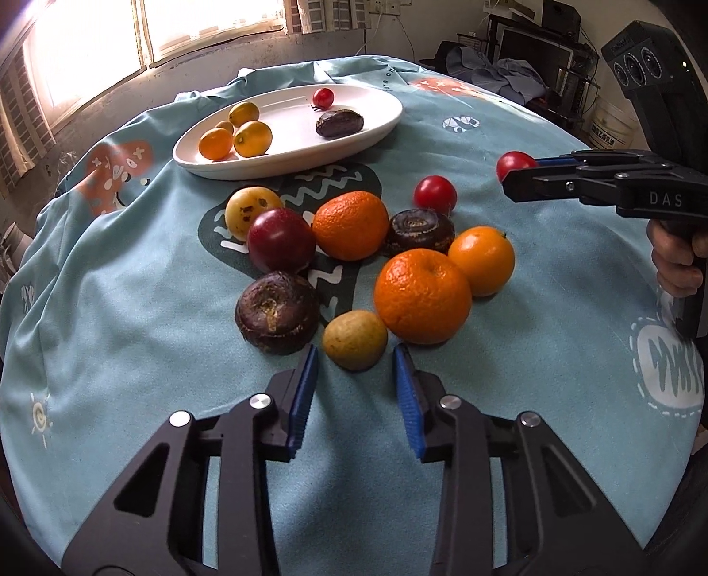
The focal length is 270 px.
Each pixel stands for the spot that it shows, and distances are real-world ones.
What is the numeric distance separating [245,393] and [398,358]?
7.5 cm

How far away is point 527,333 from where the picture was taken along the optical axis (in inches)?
5.12

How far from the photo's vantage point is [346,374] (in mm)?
123

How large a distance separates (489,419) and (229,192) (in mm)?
236

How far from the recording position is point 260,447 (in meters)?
0.062

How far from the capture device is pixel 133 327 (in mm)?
132

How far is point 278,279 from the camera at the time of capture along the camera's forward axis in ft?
0.434

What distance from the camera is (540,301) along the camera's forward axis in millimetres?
142

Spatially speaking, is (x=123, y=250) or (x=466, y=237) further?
(x=123, y=250)

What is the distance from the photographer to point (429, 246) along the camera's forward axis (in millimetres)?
145

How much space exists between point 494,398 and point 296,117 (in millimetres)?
360

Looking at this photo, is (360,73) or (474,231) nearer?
(474,231)

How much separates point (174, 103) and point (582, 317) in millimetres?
544

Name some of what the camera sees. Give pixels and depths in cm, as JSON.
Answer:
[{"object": "dark red plum", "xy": [280, 240], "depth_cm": 13.8}, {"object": "white plate", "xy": [376, 129], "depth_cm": 19.6}, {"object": "spotted yellow fruit", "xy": [252, 211], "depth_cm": 15.3}, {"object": "smaller orange fruit", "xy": [482, 260], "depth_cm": 12.6}, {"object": "small yellow-green fruit", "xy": [355, 339], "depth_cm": 11.2}]

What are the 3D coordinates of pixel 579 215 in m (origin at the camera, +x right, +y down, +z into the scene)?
(0.207, -0.061, 0.181)

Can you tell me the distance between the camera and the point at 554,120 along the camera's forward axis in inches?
26.61

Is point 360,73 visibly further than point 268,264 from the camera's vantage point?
Yes

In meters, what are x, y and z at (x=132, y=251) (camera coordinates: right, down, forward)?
(-0.190, -0.026, 0.174)
